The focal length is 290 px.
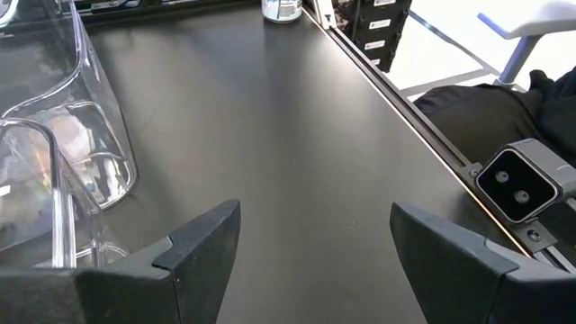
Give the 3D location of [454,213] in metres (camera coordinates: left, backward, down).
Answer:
(-0.130, -0.229, 0.039)

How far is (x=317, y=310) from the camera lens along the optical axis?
184mm

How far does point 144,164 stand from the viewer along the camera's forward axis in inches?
10.02

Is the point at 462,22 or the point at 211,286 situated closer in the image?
the point at 211,286

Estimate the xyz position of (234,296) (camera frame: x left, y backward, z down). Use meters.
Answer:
(0.037, -0.188, 0.085)

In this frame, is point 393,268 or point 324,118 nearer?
point 393,268

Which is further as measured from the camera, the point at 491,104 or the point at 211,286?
the point at 491,104

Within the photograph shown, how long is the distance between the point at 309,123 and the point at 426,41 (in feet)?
7.188

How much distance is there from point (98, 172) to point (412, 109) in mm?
289

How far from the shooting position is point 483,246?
0.230 ft

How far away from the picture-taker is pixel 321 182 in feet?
0.807

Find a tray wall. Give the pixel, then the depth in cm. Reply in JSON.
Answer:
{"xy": [81, 135], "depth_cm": 18.5}

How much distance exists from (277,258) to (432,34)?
7.990 ft

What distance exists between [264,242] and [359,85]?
0.211 metres

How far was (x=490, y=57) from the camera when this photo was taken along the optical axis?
75.91 inches

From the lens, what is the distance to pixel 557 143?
474 millimetres

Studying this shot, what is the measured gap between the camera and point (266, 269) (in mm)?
199

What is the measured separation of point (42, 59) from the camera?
266 millimetres
